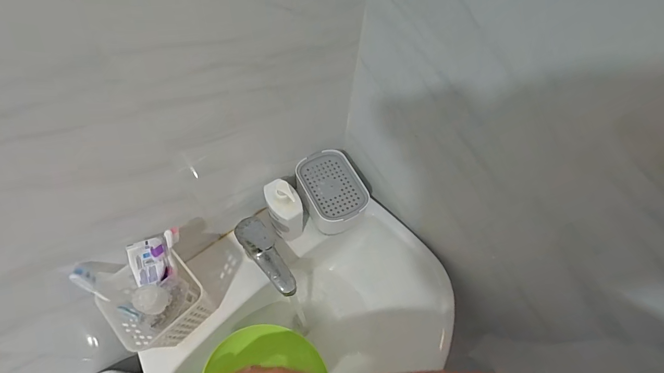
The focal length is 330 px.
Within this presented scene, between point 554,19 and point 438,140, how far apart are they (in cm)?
20.3

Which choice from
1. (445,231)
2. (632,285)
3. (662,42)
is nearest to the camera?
(662,42)

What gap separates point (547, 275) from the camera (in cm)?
42.5

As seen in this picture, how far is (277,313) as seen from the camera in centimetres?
65.0

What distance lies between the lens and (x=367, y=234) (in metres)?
0.639

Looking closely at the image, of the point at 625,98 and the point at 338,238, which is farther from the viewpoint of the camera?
the point at 338,238

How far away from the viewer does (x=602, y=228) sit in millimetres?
333

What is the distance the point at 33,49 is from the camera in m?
0.315

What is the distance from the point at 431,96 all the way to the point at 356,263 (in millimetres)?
367

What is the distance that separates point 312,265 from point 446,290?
0.270m

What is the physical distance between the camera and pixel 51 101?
0.330 m

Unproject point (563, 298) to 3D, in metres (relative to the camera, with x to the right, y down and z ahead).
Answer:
(0.300, 0.145, 0.422)

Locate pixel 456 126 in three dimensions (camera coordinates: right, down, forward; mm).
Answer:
(159, -76, 414)

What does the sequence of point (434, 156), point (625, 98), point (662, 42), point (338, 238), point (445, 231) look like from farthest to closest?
point (338, 238) → point (445, 231) → point (434, 156) → point (625, 98) → point (662, 42)

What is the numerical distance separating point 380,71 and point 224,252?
1.295ft

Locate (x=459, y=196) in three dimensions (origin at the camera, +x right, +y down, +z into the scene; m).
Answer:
(0.188, 0.014, 0.480)

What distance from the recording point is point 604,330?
0.395 meters

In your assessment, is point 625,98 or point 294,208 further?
point 294,208

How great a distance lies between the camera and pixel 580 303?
0.407 m

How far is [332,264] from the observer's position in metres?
0.677

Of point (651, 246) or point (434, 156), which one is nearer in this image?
point (651, 246)

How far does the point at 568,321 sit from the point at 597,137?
27.4cm

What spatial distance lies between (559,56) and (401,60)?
18.3 centimetres
